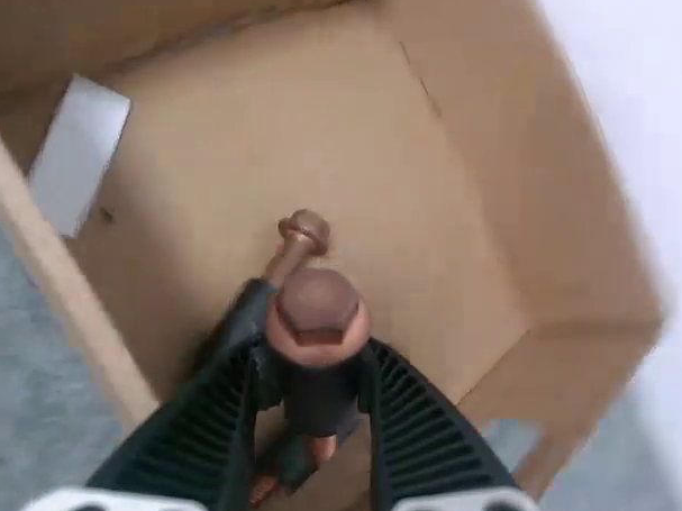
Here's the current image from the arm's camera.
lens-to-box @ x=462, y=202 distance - 25.5 centimetres.
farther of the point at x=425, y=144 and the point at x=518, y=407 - The point at x=425, y=144.
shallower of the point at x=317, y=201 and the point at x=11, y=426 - The point at x=11, y=426.
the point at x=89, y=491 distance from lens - 7.5 centimetres.
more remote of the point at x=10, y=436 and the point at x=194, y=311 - The point at x=194, y=311.
